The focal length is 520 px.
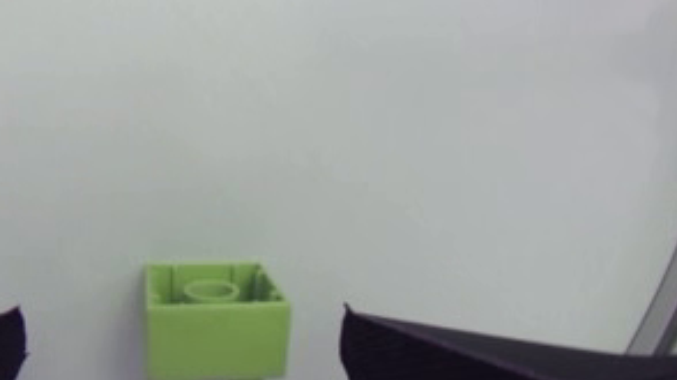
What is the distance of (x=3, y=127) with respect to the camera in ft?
0.364

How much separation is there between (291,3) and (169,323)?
87 mm

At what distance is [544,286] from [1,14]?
19.4 cm

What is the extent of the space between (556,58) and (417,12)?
0.058 meters

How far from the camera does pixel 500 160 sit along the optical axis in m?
0.164

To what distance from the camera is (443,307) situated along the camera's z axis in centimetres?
16.6

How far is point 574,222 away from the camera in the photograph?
0.596 ft

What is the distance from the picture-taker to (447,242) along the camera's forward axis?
0.162m

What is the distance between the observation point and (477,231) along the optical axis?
0.165 meters

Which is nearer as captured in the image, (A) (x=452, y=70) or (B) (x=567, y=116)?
(A) (x=452, y=70)

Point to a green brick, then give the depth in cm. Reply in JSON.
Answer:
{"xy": [215, 321], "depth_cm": 10.6}

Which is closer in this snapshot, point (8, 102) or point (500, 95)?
point (8, 102)

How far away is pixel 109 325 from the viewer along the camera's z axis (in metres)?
0.129

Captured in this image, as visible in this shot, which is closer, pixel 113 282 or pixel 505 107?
pixel 113 282

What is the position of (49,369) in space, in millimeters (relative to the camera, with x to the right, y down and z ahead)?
(-79, 52, 125)

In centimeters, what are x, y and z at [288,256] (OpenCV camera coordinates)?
(-1.3, 1.8, 14.4)

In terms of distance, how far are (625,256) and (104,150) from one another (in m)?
0.202

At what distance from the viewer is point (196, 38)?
0.411 feet
